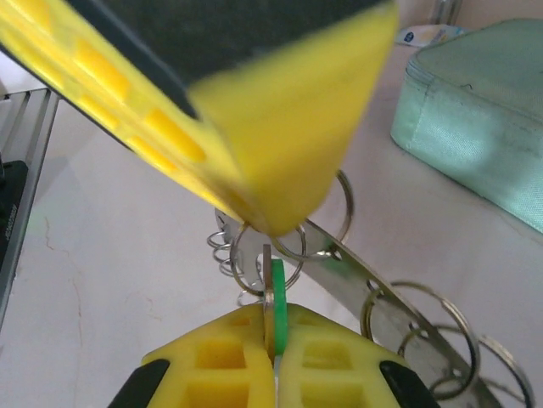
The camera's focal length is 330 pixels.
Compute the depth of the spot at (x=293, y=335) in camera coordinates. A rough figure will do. approx. 0.07 m
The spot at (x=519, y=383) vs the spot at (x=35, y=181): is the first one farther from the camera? no
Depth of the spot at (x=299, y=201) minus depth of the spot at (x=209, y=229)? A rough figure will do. approx. -0.24 m
